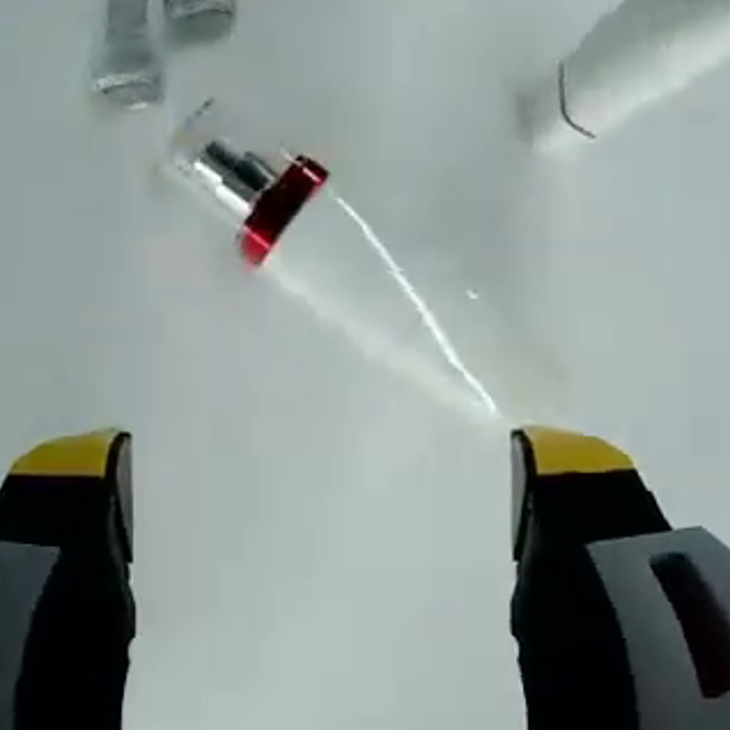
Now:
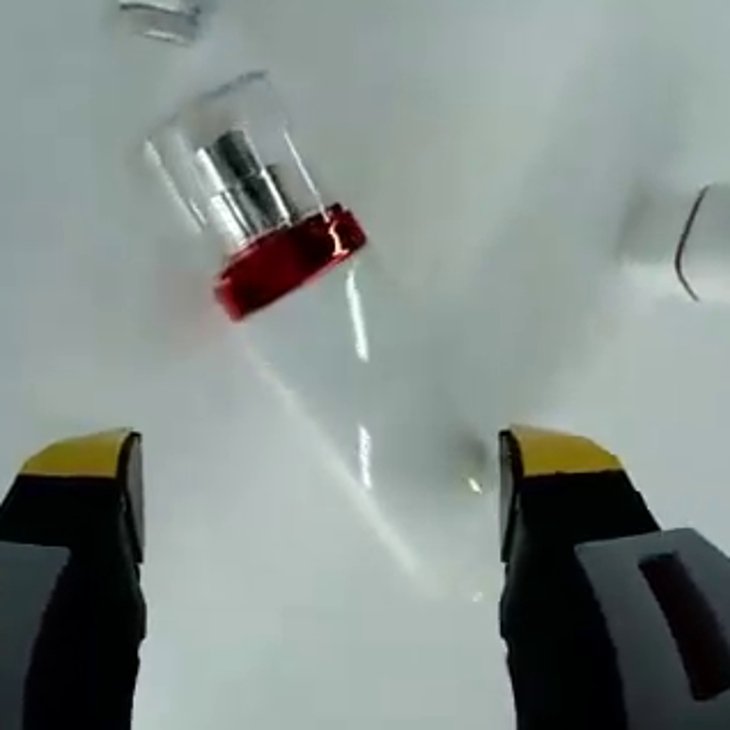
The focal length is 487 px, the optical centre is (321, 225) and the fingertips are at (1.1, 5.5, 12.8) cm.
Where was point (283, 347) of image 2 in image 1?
[304, 264]
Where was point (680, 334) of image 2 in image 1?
[602, 172]
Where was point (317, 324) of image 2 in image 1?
[325, 236]
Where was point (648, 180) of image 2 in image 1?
[526, 79]
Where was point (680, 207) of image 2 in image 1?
[553, 81]
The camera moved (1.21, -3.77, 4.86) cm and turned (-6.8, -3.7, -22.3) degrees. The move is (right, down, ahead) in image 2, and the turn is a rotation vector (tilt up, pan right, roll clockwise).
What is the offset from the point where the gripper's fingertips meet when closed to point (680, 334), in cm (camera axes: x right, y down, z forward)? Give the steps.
In image 1: (602, 172)
Lens distortion: too large to triangulate
Depth ≈ 17.7 cm
Right of the camera ≈ 16.8 cm
Down from the camera ≈ 5.1 cm
Offset = (right, down, depth) - fingertips = (16.8, 5.1, 17.7) - (1.1, 5.5, 12.8) = (15.7, -0.4, 4.9) cm
Between the fingers? no
